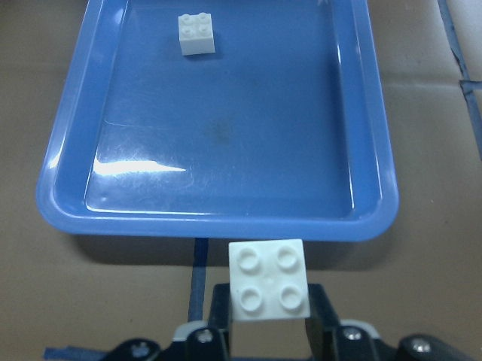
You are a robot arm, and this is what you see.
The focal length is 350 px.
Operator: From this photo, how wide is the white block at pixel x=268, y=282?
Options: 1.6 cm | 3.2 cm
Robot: 3.2 cm
